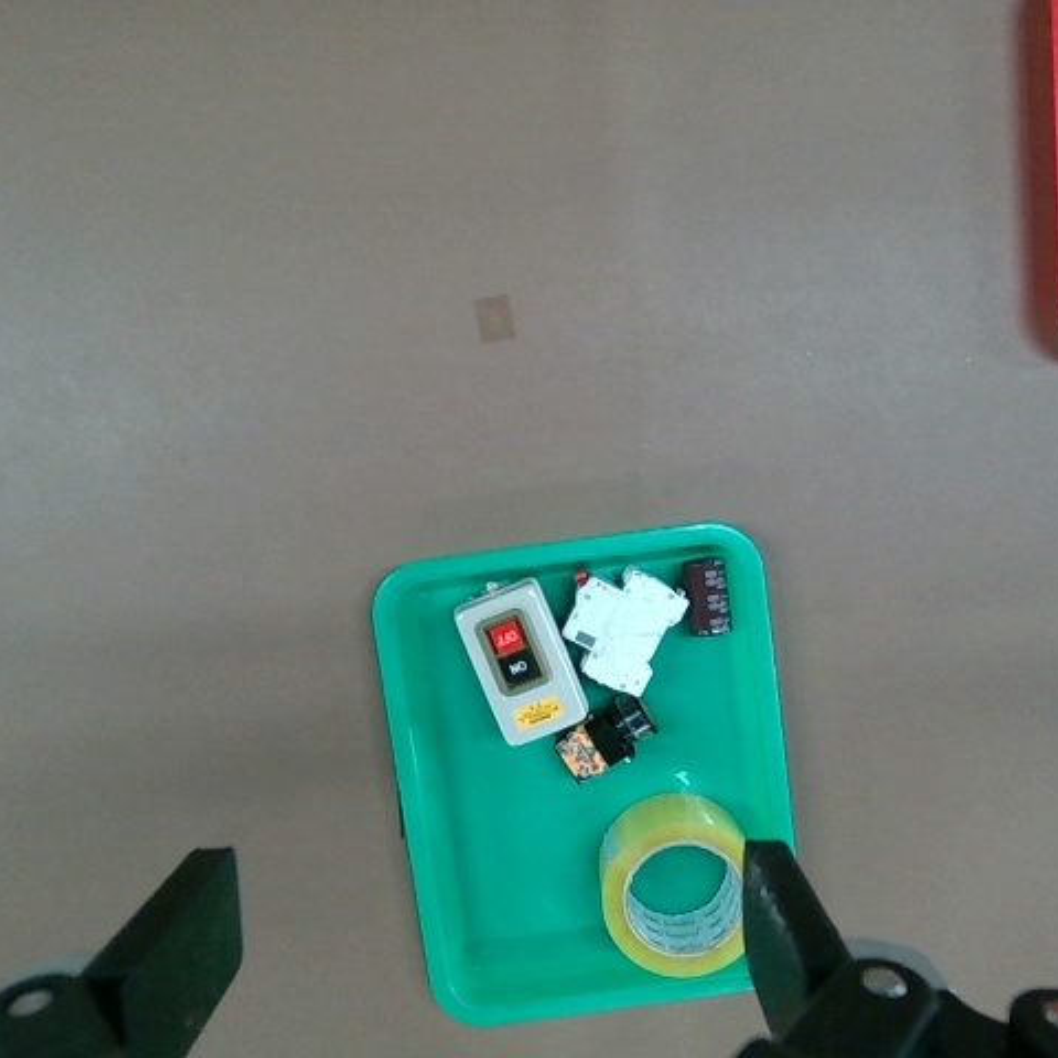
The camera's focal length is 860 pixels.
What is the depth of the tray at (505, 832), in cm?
59.2
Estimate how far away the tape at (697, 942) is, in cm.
55.6
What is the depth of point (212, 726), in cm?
60.4
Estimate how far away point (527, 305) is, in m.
0.58
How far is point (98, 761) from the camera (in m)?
0.61
